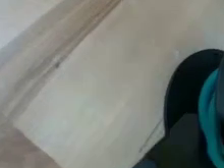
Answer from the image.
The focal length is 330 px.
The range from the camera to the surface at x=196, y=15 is fifteen centimetres.
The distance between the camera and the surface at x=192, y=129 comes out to nine centimetres.
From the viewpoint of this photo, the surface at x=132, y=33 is thirteen centimetres away.
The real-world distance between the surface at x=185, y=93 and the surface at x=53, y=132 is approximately six centimetres.
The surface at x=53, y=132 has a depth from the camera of eleven centimetres.
